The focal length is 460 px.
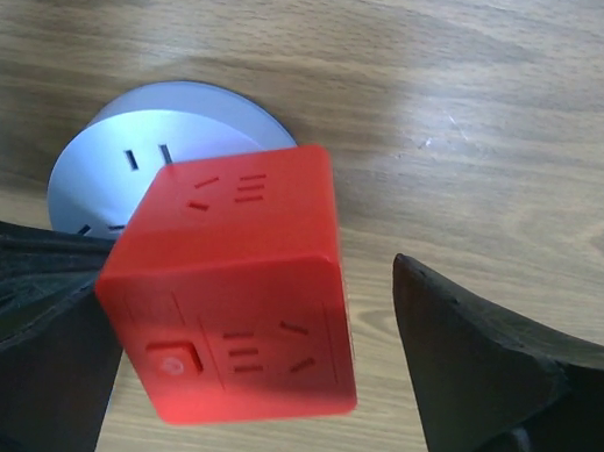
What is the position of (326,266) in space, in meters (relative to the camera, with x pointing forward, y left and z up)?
(0.102, -0.005, -0.009)

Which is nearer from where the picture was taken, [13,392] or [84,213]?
[13,392]

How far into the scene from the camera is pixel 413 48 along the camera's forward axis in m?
0.158

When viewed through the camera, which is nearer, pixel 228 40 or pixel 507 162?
pixel 228 40

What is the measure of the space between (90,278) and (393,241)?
12.9cm

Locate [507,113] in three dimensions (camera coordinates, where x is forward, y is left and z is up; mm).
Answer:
(171, -76, 42)

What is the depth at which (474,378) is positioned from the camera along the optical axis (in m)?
0.089

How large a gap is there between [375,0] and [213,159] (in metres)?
0.075

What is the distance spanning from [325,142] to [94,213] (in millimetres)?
91

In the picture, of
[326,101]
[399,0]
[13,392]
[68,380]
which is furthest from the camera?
[326,101]

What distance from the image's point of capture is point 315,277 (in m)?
0.104

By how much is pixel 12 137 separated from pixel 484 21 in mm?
184

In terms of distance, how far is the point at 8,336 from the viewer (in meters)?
0.083

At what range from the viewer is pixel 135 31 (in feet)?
0.511

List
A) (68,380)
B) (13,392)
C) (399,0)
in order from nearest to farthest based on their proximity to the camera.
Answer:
1. (13,392)
2. (68,380)
3. (399,0)

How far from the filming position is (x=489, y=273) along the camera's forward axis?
21.5 centimetres

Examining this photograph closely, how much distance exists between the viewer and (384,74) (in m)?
0.164

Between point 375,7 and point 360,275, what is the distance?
0.117 metres

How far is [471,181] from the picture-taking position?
0.188 m

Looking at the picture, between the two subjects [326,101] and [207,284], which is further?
[326,101]

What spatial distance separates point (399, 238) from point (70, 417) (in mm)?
145

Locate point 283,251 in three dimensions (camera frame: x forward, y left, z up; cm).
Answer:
(10.3, 0.4, -0.6)

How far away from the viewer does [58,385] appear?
3.78 inches
